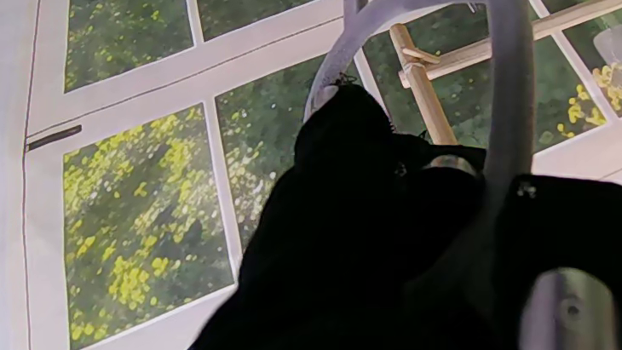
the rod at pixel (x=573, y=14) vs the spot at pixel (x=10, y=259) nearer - The rod at pixel (x=573, y=14).
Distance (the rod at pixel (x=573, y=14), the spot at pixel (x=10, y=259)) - 0.621 m.
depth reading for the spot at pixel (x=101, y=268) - 0.549 m.
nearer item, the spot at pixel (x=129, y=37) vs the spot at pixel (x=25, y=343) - The spot at pixel (x=25, y=343).
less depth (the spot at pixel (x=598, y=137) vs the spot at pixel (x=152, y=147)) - The spot at pixel (x=598, y=137).
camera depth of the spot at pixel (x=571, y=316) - 0.074 m.
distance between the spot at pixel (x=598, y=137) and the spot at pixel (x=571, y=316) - 0.427 m.
